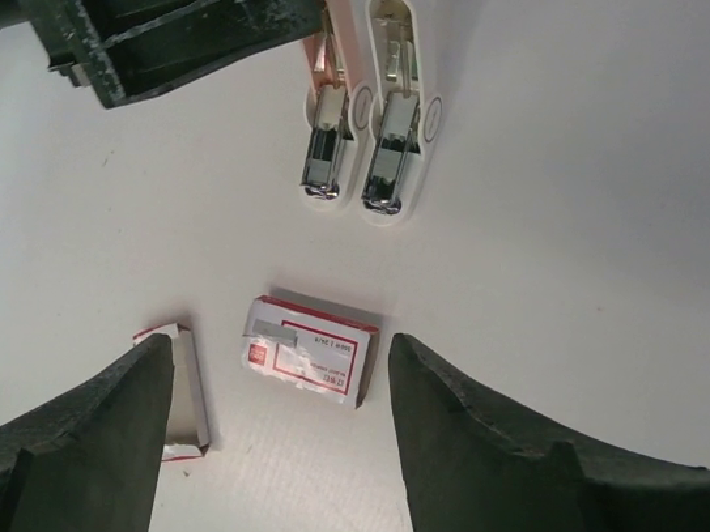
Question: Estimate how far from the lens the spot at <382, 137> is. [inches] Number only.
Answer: 10.5

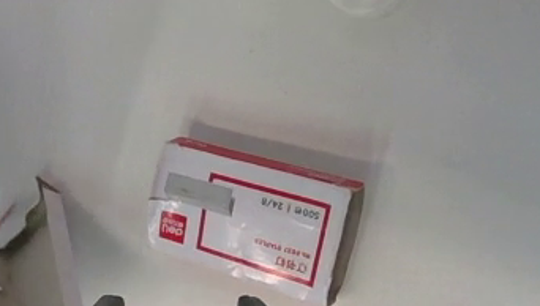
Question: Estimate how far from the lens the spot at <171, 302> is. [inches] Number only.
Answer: 9.6

